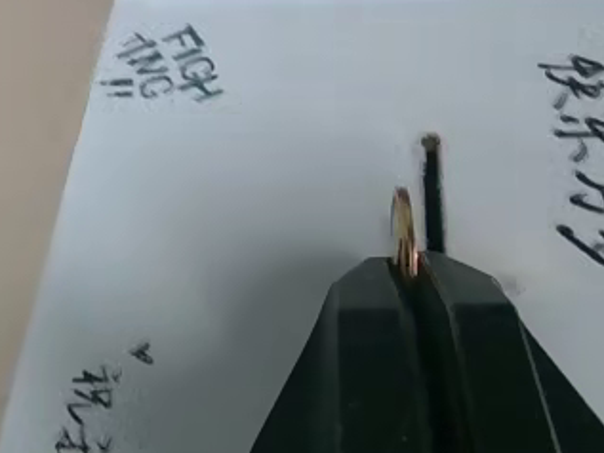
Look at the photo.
[request] Say the depth of the gold coin at pixel 399,223.
(A) 11.0cm
(B) 5.2cm
[reply] (A) 11.0cm
[request] Say the depth of pixel 103,419.
(A) 14.8cm
(B) 10.1cm
[reply] (B) 10.1cm
[request] Say the depth of pixel 444,16.
(A) 4.1cm
(B) 13.6cm
(C) 24.8cm
(D) 7.5cm
[reply] (B) 13.6cm
